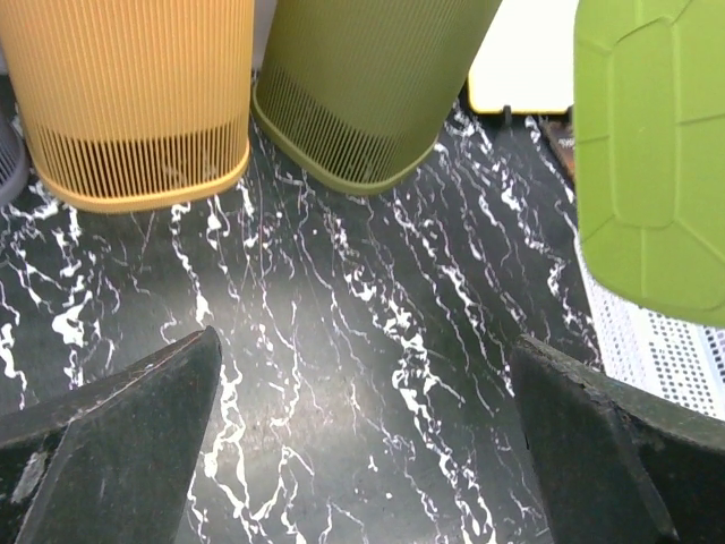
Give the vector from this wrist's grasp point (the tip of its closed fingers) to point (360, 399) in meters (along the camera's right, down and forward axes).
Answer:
(-0.002, 0.119, 0.384)

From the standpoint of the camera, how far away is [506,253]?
27.53 inches

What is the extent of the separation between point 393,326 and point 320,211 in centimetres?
17.8

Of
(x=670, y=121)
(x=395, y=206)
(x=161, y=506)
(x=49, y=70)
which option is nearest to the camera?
(x=161, y=506)

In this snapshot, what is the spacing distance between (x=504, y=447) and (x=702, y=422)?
1.695 ft

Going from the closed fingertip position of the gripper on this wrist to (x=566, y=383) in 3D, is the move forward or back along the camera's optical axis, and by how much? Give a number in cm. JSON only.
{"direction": "back", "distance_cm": 4.1}

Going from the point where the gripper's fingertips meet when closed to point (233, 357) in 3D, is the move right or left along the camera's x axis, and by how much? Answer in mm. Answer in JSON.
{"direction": "left", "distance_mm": 135}

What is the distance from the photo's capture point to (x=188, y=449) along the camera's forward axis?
0.123 m

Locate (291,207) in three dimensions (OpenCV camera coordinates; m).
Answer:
(-0.089, -0.081, 0.626)

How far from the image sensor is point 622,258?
0.424 m

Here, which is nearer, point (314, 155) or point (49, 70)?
point (49, 70)

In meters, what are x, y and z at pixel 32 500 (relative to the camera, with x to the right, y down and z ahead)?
(-0.044, 0.030, 0.064)

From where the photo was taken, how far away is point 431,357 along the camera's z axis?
583 millimetres

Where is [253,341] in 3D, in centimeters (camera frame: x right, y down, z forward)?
(-11.7, 7.5, 52.9)

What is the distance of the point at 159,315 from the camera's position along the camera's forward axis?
511 mm

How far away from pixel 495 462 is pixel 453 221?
0.326 metres

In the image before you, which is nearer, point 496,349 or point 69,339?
point 69,339

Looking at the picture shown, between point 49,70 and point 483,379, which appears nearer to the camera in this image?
point 49,70

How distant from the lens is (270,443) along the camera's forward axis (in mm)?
484

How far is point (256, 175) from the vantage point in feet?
2.079

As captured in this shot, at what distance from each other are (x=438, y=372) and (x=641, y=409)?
0.501 m

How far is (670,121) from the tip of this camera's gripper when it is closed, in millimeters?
336

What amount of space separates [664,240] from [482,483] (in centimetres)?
31.4

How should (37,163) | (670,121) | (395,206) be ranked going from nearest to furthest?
1. (670,121)
2. (37,163)
3. (395,206)

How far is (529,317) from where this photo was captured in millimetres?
656

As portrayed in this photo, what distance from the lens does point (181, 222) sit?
0.569m

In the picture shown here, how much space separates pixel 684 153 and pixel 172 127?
0.441 meters
